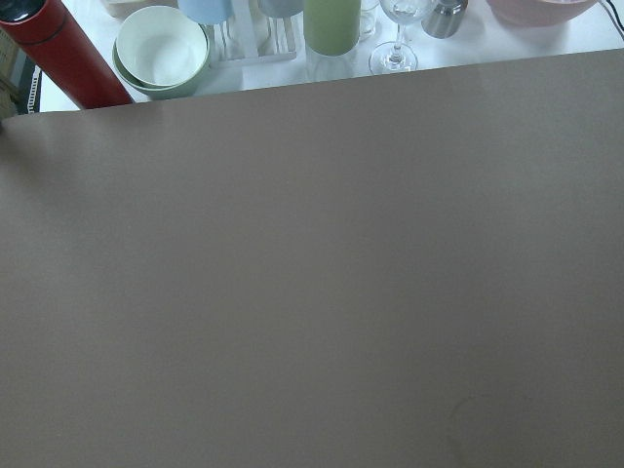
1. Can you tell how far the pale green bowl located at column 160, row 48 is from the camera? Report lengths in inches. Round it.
It's 25 inches away.
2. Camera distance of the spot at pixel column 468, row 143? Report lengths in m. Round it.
Looks like 0.51 metres.
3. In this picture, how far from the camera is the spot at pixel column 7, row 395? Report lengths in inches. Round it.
18 inches, roughly.
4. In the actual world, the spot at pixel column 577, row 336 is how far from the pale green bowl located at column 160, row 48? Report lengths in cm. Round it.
Around 62 centimetres.
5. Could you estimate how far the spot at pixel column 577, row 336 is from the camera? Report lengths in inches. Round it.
18 inches or so.
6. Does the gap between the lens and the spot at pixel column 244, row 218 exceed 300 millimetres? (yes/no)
Yes.
